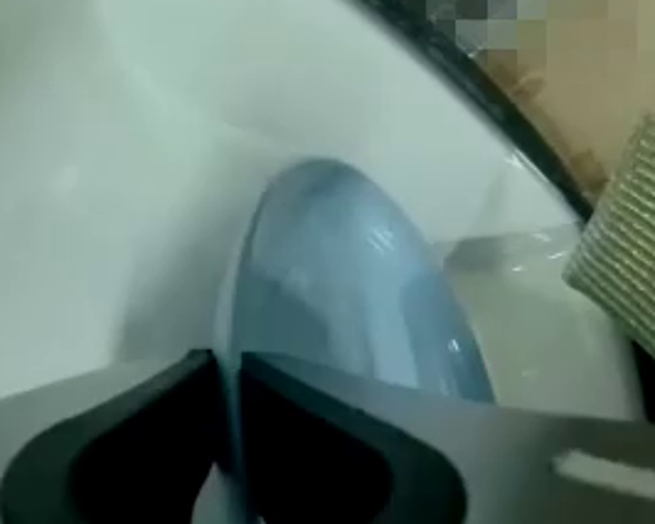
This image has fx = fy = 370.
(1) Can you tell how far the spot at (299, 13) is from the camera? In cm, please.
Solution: Approximately 15.6 centimetres
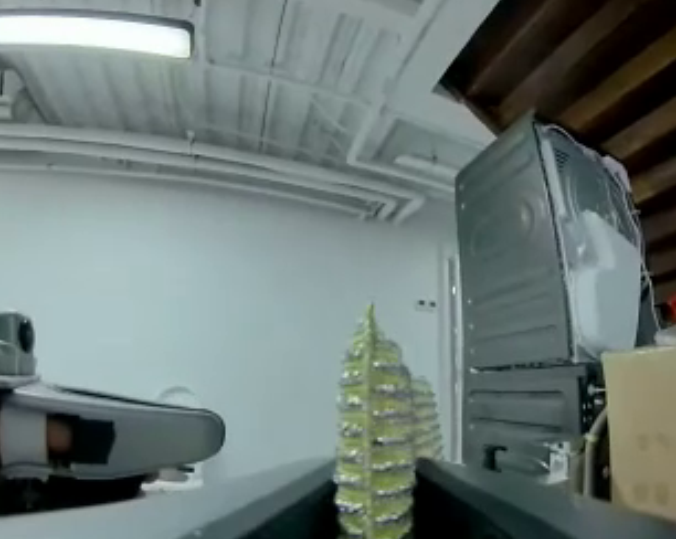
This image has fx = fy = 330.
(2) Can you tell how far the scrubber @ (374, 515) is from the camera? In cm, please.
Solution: Approximately 7.1 centimetres
